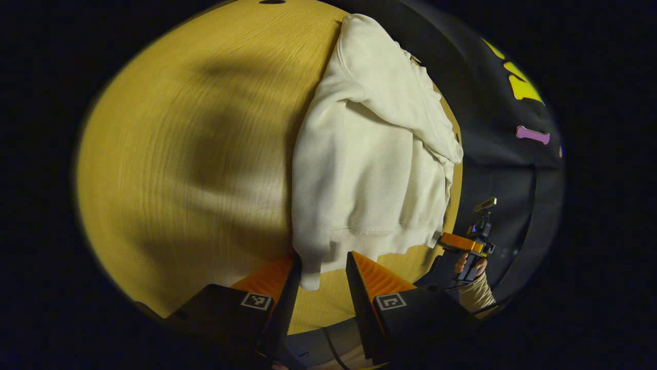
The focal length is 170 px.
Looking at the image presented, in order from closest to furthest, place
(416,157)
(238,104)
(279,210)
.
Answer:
(238,104) < (279,210) < (416,157)

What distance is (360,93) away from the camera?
119 mm

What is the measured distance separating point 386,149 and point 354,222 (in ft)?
0.310

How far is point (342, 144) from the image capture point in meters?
0.124

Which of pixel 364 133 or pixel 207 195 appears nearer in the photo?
pixel 207 195

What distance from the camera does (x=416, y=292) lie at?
65 mm

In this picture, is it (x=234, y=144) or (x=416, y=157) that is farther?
(x=416, y=157)

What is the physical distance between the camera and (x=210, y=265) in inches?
3.74

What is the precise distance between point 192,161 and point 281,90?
91 millimetres

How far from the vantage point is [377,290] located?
0.256 ft

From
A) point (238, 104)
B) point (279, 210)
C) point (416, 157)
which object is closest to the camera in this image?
point (238, 104)

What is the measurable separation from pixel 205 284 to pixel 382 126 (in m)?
0.253

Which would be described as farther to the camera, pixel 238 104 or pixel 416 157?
pixel 416 157

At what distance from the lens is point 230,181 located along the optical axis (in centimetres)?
10.0

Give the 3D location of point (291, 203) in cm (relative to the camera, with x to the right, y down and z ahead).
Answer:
(-2.8, 1.2, 12.9)

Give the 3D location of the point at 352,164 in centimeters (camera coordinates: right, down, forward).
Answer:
(2.4, -2.8, 15.0)

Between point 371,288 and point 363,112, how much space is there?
0.566ft

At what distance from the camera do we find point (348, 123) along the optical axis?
0.141m

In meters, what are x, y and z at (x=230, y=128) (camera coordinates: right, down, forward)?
(-0.067, -0.049, 0.092)

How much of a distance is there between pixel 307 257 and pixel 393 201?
0.108 m

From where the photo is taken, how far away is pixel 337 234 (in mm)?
152

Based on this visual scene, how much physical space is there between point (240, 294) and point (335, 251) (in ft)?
0.345

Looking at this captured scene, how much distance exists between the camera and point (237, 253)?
109mm
